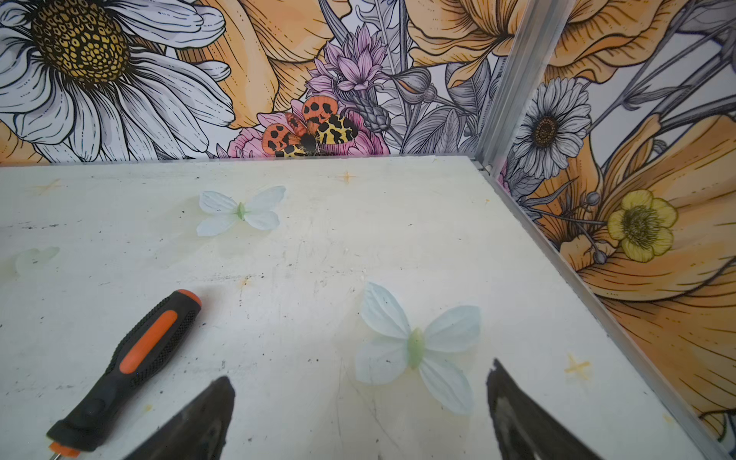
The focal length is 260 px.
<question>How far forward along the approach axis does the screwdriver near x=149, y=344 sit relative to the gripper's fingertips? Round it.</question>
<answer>~6 cm.</answer>
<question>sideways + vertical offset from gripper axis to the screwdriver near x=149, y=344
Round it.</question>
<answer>Left 14 cm, down 5 cm.</answer>
